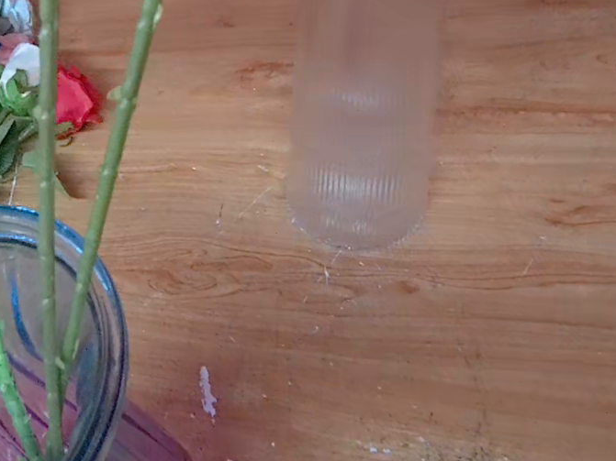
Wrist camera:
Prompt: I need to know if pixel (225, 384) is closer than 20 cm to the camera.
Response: No

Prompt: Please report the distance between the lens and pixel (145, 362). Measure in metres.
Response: 0.385 m

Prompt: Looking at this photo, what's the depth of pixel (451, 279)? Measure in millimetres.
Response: 421 mm

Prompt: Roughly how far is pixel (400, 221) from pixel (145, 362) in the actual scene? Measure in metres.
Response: 0.178 m

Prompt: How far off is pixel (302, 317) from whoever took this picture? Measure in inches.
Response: 15.9 in

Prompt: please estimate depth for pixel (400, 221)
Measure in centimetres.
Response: 42.4 cm

